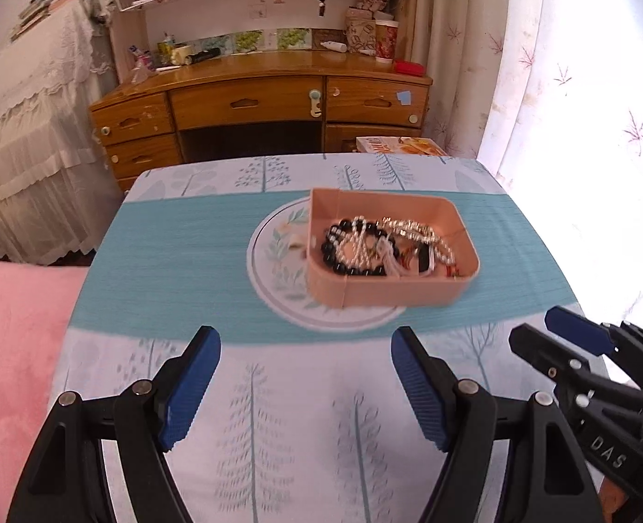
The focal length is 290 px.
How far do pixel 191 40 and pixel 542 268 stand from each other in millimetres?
1522

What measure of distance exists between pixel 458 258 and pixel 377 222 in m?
0.111

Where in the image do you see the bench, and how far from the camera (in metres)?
(295, 422), 0.207 metres

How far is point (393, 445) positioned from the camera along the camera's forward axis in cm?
19.4

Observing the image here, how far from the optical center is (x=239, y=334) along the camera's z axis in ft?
0.846

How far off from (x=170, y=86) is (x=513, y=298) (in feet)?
3.279

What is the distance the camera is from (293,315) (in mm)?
274

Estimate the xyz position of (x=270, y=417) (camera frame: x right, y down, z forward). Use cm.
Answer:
(-4.0, 13.0, 20.8)

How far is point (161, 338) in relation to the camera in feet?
0.808

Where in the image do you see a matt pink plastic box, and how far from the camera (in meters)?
(387, 283), 0.251 meters

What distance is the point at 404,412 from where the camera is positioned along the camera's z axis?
21.3 centimetres

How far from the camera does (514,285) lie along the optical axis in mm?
302

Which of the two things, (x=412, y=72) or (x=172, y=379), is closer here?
(x=172, y=379)

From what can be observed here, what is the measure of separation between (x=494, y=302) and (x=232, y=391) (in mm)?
292

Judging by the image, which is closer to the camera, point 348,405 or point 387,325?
point 348,405

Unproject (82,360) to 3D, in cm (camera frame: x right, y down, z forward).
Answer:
(-25.8, 11.2, 21.5)

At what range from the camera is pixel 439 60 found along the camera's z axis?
0.713 m

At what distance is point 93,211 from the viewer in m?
0.877

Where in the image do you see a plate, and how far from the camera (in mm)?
[277,274], 306 mm
